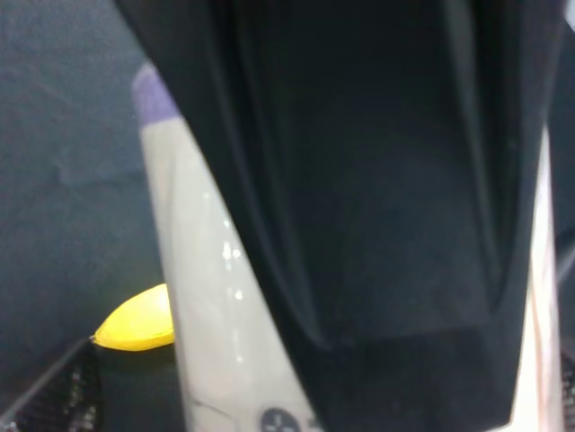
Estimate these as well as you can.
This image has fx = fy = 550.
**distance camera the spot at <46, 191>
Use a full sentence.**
The camera sees the spot at <46, 191> at a depth of 13.9 inches.

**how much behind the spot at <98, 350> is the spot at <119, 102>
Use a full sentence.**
The additional distance from the camera to the spot at <119, 102>, beyond the spot at <98, 350>, is 2.5 inches.

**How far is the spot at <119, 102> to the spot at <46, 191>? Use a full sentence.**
The segment joining the spot at <119, 102> and the spot at <46, 191> has a length of 3.2 inches.

